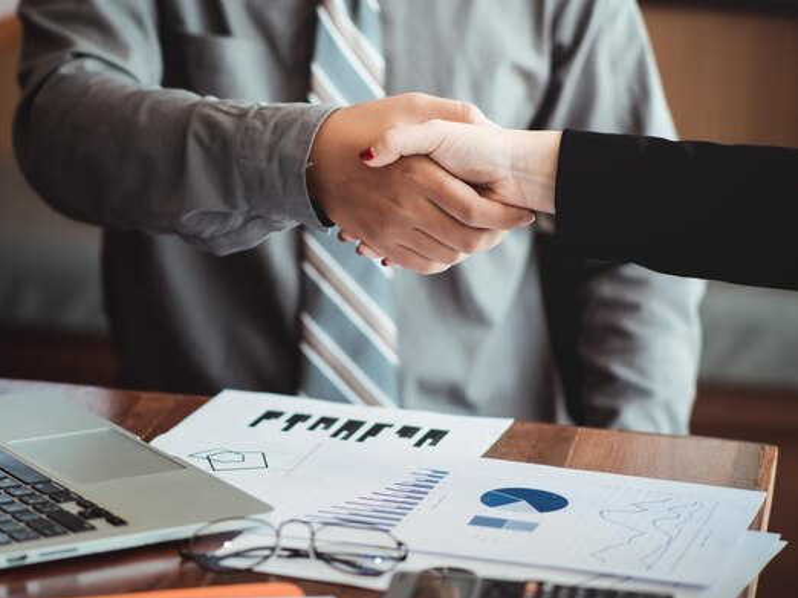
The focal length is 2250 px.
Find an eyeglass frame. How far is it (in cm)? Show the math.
Location: (289, 551)
Endpoints: (182, 545), (408, 548)
Span in pixels = sqrt((408 - 182)**2 + (548 - 545)**2) = 226 px
Actual span ~ 13.3 cm
Distance from the camera = focal length * actual span / span in pixels = 2250 * 13.3 / 226 = 132.4 cm
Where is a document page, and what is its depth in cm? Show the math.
Location: (525, 511)
Endpoints: (272, 488), (740, 534)
Span in pixels = sqrt((740 - 272)**2 + (534 - 488)**2) = 470 px
Actual span ~ 29.3 cm
Distance from the camera = focal length * actual span / span in pixels = 2250 * 29.3 / 470 = 140.3 cm
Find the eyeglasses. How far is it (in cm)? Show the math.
Location: (268, 545)
Endpoints: (184, 545), (407, 549)
Span in pixels = sqrt((407 - 184)**2 + (549 - 545)**2) = 223 px
Actual span ~ 13.2 cm
Distance from the camera = focal length * actual span / span in pixels = 2250 * 13.2 / 223 = 133.2 cm
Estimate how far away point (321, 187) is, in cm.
171.3
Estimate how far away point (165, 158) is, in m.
1.792
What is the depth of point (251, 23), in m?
1.974
